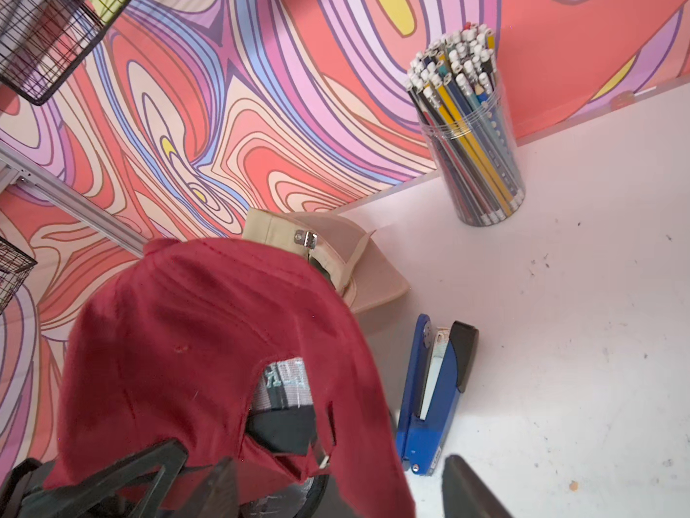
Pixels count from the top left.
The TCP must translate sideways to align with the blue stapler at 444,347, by eleven centimetres right.
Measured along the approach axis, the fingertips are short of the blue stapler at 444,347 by twenty-three centimetres.
